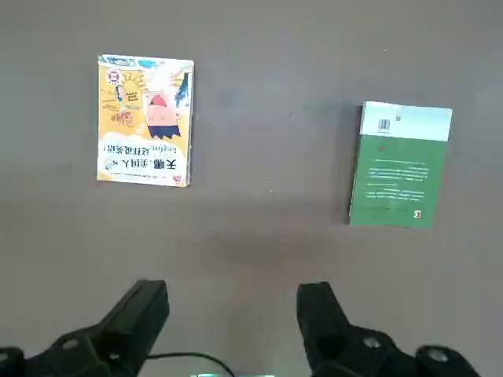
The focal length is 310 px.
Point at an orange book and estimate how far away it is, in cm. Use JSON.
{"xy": [144, 120], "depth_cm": 57.9}
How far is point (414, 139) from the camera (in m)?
0.58
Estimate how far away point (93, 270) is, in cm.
65.5
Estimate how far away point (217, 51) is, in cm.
58.3
